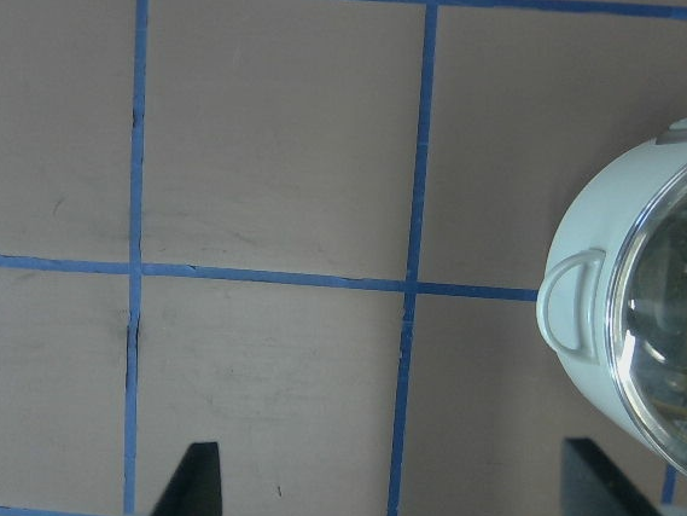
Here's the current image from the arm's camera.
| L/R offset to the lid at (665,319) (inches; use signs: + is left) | -9.6 |
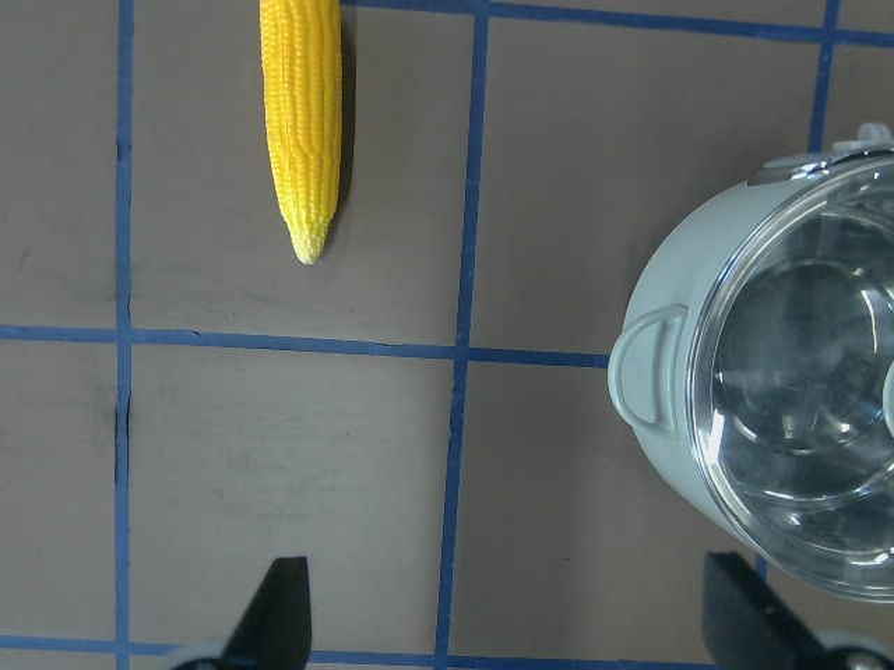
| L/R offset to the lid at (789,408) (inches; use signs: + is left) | -8.6 |
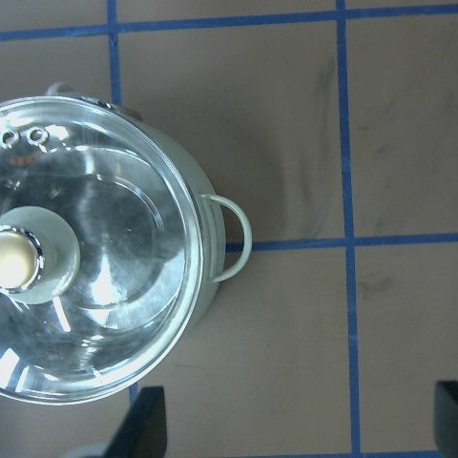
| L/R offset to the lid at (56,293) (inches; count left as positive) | +6.5 |
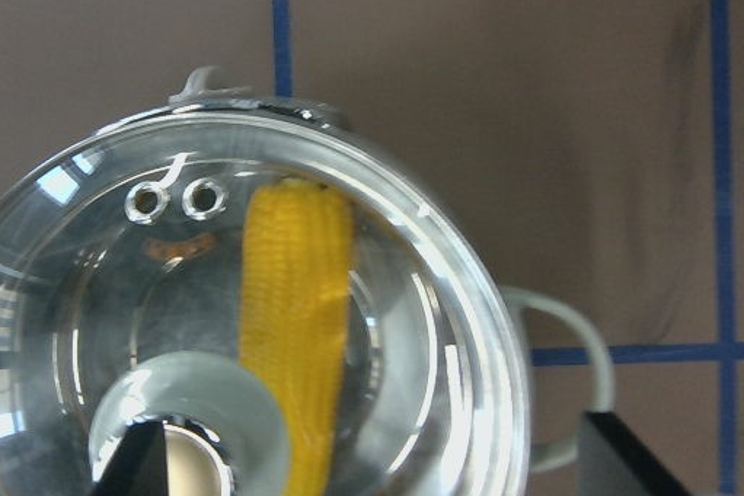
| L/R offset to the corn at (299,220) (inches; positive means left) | +0.8 |
